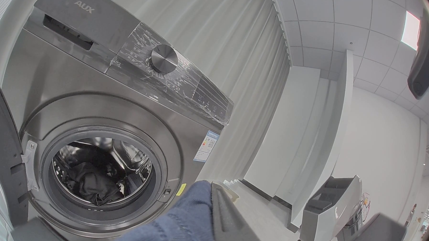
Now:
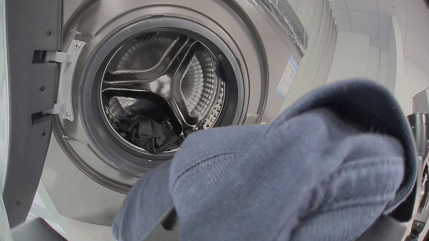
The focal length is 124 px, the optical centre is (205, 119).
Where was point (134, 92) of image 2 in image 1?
[81, 144]
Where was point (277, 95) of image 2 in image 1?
[195, 163]
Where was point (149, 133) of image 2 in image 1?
[93, 187]
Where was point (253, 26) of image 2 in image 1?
[164, 121]
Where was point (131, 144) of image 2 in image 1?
[80, 198]
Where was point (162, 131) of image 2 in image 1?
[104, 184]
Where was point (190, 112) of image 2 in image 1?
[132, 158]
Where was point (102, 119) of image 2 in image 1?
[57, 184]
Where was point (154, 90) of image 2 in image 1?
[98, 142]
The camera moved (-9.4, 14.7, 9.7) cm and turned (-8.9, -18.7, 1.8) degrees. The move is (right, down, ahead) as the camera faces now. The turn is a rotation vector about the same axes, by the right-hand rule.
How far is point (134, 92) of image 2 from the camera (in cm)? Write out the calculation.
Match in image 1: (81, 144)
Lens distortion: too large to triangulate
Estimated depth ≈ 42.6 cm
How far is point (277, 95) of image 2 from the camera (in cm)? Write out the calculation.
Match in image 1: (195, 163)
Lens distortion: too large to triangulate
Estimated depth ≈ 30.7 cm
